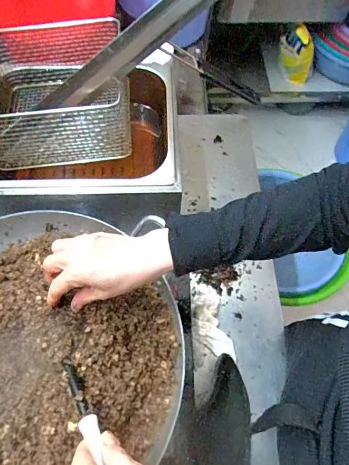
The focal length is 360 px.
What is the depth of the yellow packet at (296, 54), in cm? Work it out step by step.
Edge pixels: (297, 24), (297, 85)
Real size ≈ 25.4 cm
Apparent size = 85 - 24 = 61 px
Depth = focal length × real size / apparent size = 360 × 25.4 / 61 = 149.9 cm
